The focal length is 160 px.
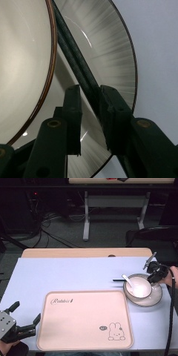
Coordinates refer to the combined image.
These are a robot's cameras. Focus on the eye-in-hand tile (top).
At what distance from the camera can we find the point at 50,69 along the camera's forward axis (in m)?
0.067

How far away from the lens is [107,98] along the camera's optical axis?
9.1 centimetres

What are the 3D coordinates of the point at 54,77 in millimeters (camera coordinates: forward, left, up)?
(134, 29, 10)

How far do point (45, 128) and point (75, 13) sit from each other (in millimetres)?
95

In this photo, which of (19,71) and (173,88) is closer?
(19,71)

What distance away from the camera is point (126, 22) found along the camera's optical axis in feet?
0.494

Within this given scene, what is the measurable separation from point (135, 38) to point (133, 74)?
0.050 meters

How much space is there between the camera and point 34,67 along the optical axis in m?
0.106

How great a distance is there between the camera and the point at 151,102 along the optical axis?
0.165 meters

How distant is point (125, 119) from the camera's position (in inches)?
3.01

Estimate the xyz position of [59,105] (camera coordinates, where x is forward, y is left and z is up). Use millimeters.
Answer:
(137, 25, -14)

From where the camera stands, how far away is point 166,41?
6.41 inches

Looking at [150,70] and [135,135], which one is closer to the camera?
[135,135]

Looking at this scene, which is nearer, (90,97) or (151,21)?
(90,97)

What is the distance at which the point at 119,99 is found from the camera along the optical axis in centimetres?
8.8

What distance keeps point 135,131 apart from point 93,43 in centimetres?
8.6

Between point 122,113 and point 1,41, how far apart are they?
0.096m

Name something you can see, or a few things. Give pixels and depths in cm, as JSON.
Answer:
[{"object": "chopsticks", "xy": [78, 70], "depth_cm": 9.8}, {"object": "plate", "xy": [111, 47], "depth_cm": 12.8}]
